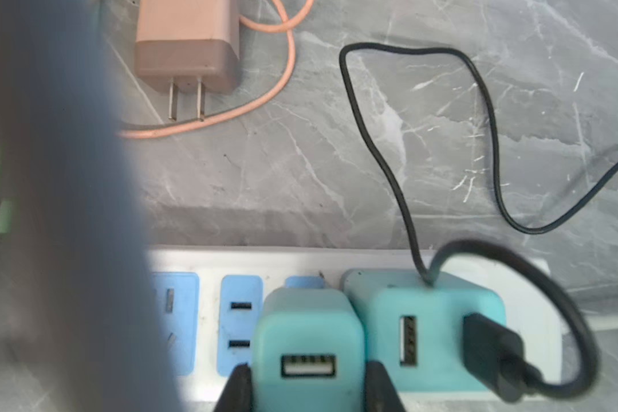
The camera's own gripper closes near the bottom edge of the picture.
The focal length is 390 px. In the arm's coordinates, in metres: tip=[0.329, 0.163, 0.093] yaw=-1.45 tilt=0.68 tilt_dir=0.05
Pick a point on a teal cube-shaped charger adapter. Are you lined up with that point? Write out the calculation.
Teal cube-shaped charger adapter: pixel (308, 336)
Spot straight below the gripper: (313, 385)
Gap right in the picture ≈ -0.003 m
Gap up in the picture ≈ 0.012 m
Picture right, in the arm's axes = (cos(yaw), sin(yaw)) = (cos(-1.45), sin(-1.45)) = (0.121, -0.993)
Picture up, in the arm's axes = (-sin(yaw), cos(yaw)) = (0.993, 0.121)
Move = gap right × picture right + gap up × picture up = -0.003 × (0.121, -0.993) + 0.012 × (0.993, 0.121) = (0.012, 0.004) m
Target = tip + move = (0.329, 0.163) + (0.012, 0.004) = (0.341, 0.167) m
Length of the move = √(0.012² + 0.004²) = 0.013 m
Lined up (within 0.02 m)? 0.013 < 0.02, so yes
